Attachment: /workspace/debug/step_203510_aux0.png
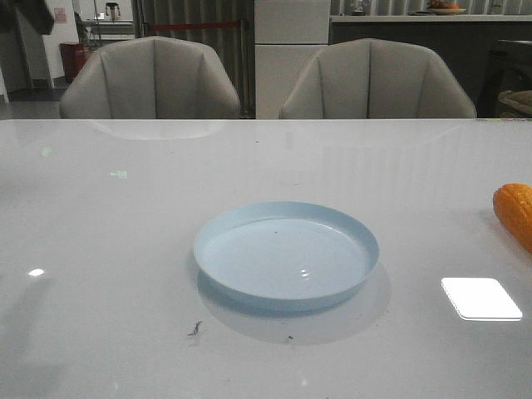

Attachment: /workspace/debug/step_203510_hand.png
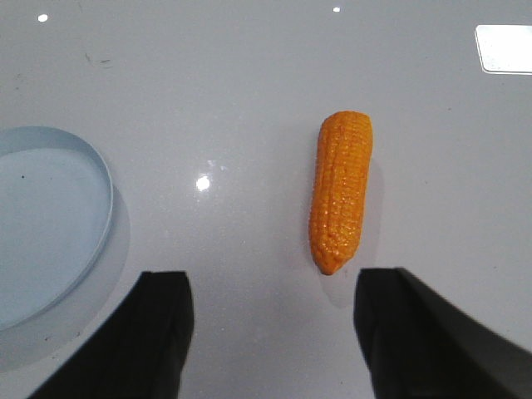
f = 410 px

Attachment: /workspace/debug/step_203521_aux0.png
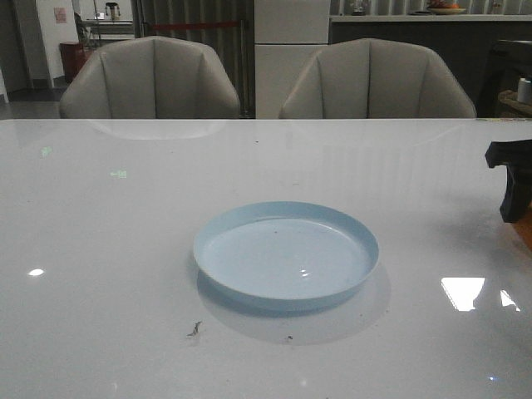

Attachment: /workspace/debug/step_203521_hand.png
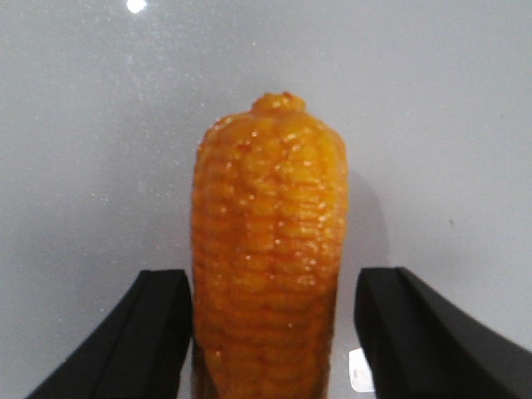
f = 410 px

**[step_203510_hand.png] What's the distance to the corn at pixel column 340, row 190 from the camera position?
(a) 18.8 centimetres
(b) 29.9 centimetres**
(b)

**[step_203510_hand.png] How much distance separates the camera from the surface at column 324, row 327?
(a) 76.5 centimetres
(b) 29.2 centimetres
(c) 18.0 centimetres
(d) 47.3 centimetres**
(b)

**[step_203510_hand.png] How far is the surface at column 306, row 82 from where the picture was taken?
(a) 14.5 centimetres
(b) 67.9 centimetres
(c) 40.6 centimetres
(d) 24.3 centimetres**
(c)

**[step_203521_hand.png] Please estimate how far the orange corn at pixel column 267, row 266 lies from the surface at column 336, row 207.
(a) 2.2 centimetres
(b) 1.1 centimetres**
(a)

